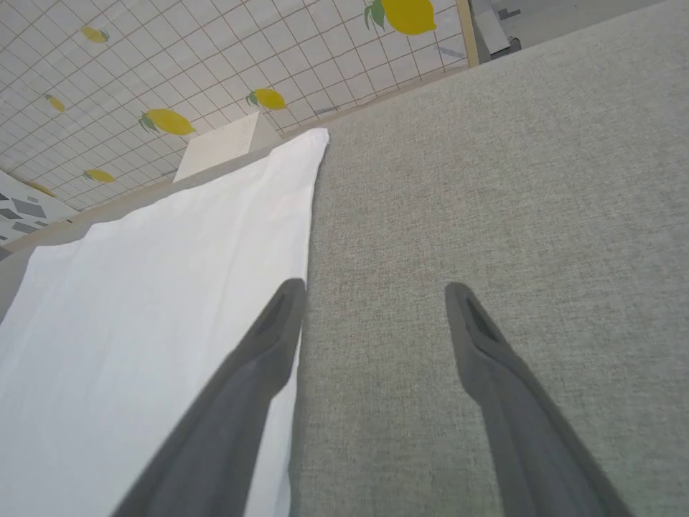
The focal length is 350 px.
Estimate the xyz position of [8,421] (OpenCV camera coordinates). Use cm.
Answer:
(-23.3, 11.4, 24.5)

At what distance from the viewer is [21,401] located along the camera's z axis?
0.250 meters

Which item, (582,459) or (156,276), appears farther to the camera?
(156,276)

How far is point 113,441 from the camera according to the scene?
0.611ft

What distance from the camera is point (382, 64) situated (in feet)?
2.219

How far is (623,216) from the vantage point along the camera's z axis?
12.9cm

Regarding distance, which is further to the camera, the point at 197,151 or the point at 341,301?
the point at 197,151

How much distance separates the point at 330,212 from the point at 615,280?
0.138 metres

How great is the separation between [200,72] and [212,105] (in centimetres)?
7.9

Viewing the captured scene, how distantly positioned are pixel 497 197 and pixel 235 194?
18.4 centimetres

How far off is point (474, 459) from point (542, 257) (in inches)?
3.09

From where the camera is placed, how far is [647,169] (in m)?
0.134

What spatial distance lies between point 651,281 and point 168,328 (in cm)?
23.4

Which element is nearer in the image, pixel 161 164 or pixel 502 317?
pixel 502 317

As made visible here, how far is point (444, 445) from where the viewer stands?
0.385 ft

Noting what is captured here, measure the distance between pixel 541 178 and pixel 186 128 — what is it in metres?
0.875

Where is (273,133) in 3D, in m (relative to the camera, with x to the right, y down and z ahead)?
(-0.162, -0.287, 0.814)

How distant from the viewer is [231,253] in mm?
222

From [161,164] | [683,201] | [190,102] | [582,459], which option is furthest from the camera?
[161,164]

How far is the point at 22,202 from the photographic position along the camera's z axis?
112.0cm

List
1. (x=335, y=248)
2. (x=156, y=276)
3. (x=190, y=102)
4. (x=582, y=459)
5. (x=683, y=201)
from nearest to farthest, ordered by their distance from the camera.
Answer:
1. (x=582, y=459)
2. (x=683, y=201)
3. (x=335, y=248)
4. (x=156, y=276)
5. (x=190, y=102)

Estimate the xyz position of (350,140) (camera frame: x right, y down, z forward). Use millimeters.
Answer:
(5, -81, 241)

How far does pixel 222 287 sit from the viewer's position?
8.25 inches
